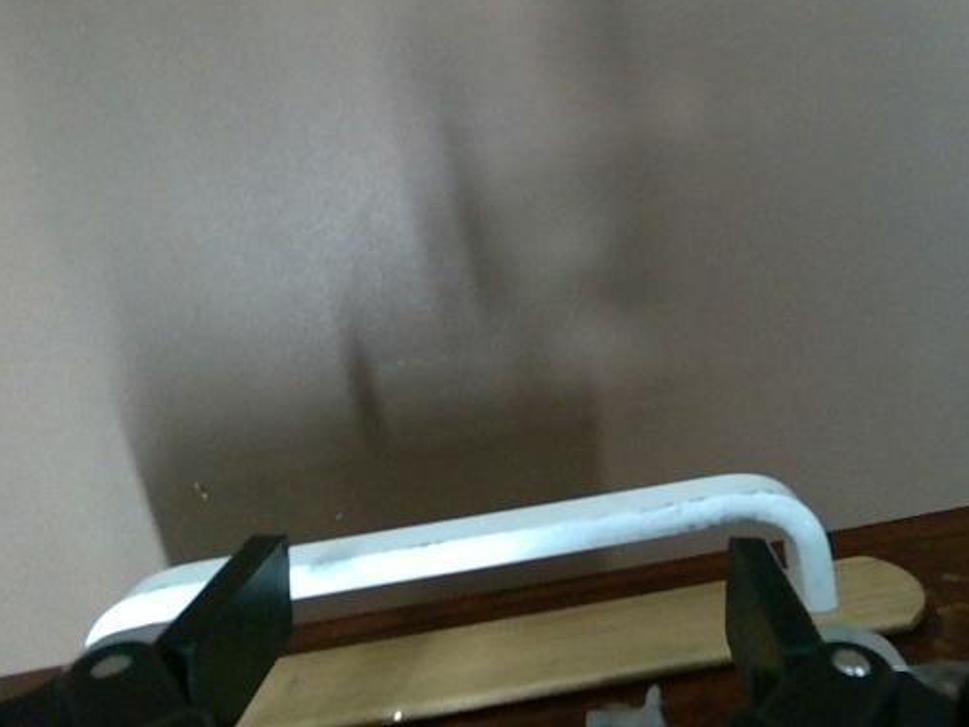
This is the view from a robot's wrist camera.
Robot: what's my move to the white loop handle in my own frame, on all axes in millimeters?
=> 7 left, 3 up, 1 back
